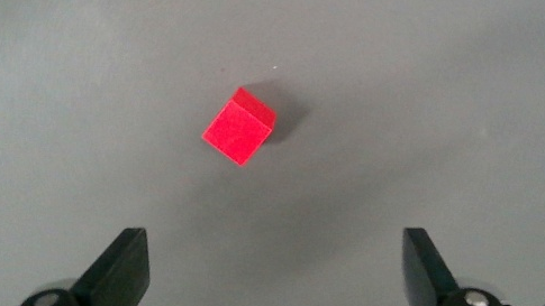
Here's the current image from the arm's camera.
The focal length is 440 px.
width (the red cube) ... 0.035 m
